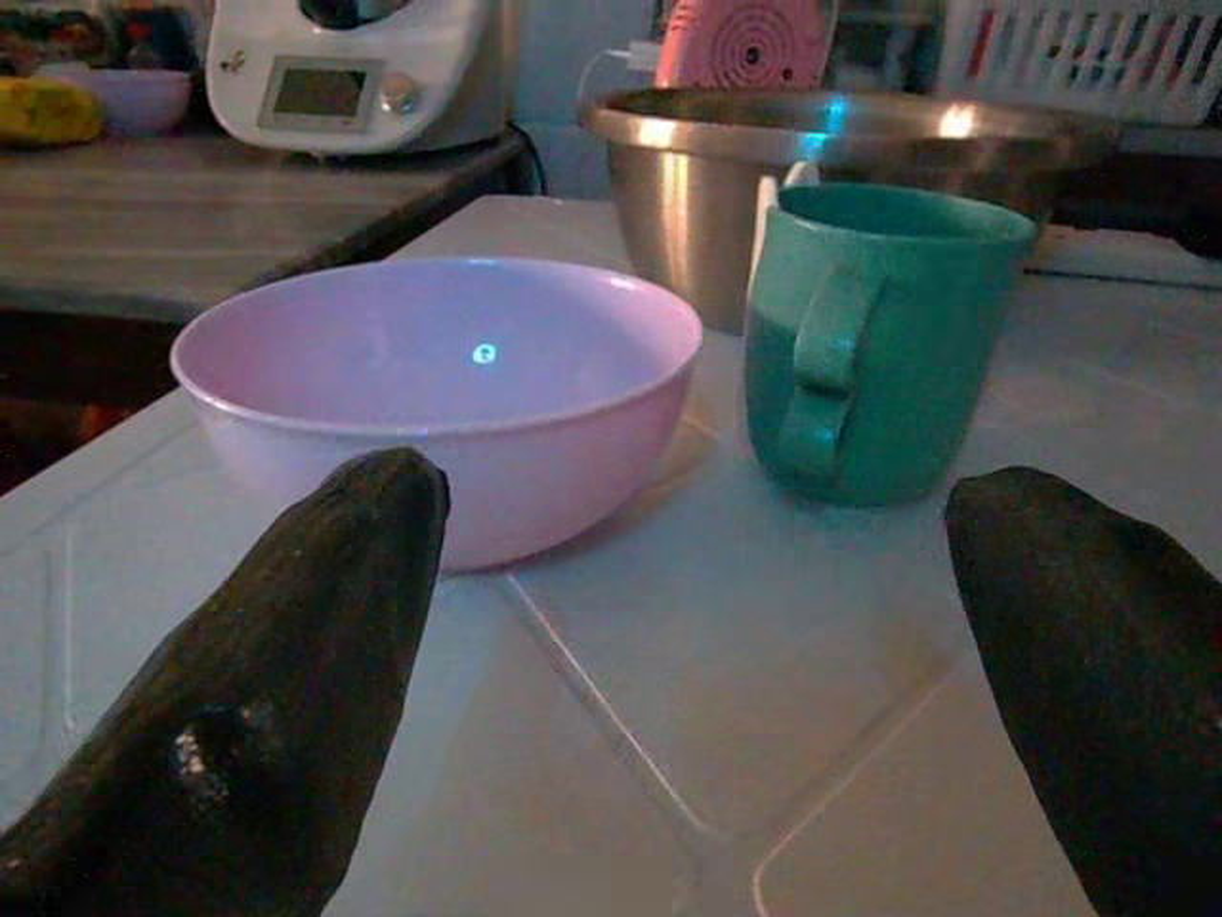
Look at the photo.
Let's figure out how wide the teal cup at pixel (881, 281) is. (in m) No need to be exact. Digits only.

0.07

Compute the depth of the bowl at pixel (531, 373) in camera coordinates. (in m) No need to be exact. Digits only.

0.27

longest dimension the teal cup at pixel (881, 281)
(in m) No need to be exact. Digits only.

0.11

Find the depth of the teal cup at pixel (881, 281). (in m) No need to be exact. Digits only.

0.20

